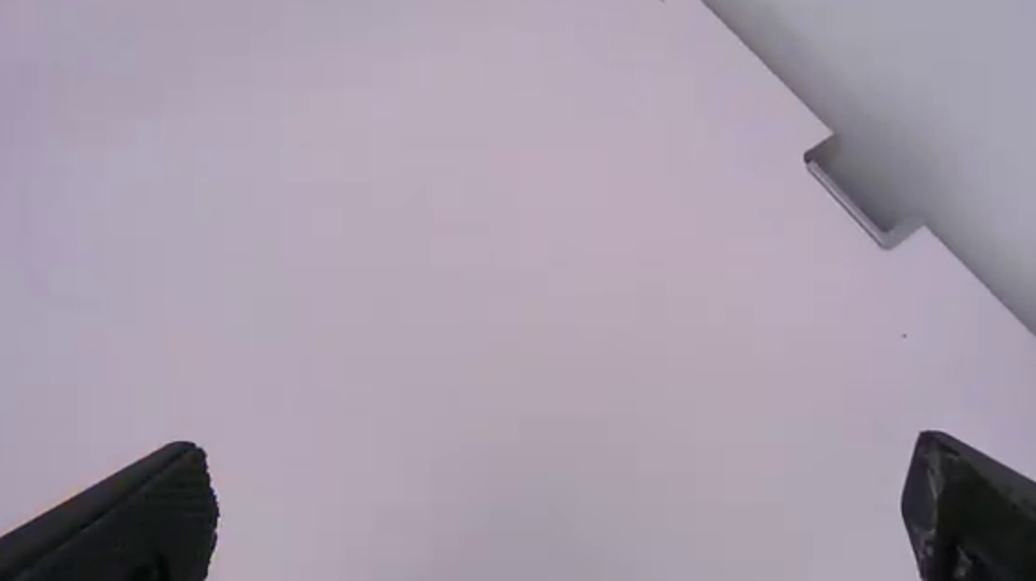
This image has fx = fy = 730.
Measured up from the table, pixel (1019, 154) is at 1.9 inches.
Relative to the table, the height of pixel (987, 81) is 2.5 inches.
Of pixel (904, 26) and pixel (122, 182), pixel (904, 26) is higher.
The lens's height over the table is 11.5 inches.
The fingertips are 7.6 inches off the table.
